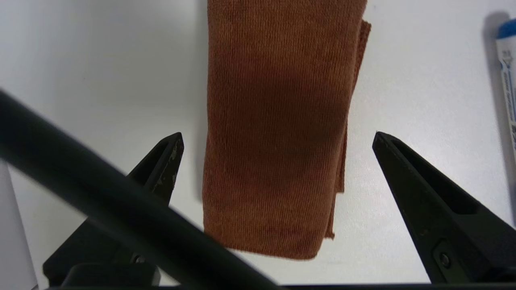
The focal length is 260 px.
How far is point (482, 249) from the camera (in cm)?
6.5
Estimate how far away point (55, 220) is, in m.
0.24
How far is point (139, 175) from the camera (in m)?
0.09
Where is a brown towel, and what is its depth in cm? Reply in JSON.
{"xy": [287, 44], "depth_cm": 13.7}
